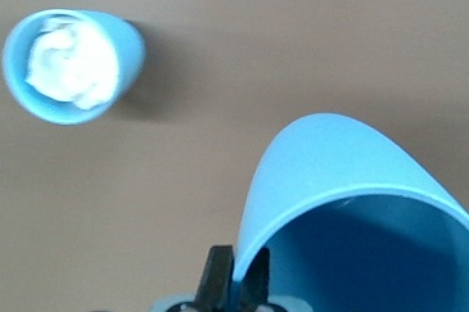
**To tow the matte light-blue cup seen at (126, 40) toward the nearer side edge of the picture, do you pull it left?
a) no
b) yes**
b)

**Would the matte light-blue cup survive a crop that discards the right half of the image?
a) yes
b) no**
a)

